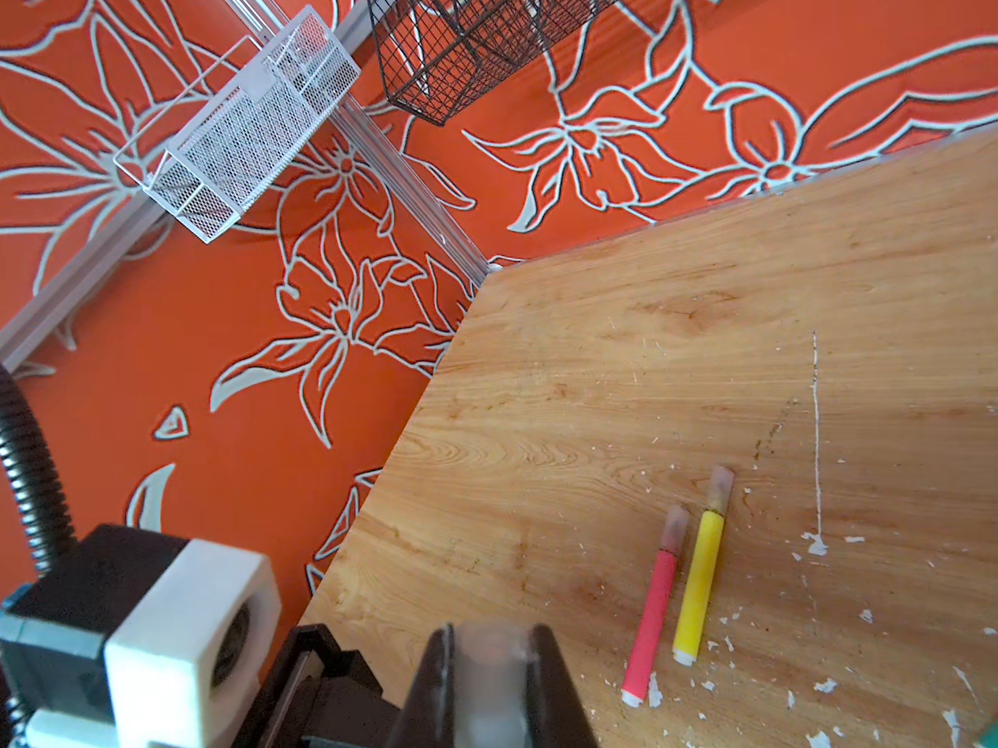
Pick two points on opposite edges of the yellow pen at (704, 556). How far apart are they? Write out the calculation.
Actual span ≈ 13.4 cm
Opposite edges: (682, 663), (723, 467)
Span in the image = √((723 − 682)² + (663 − 467)²) = 200 px
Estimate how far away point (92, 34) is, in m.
0.561
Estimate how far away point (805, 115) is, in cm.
49.1
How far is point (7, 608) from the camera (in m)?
0.102
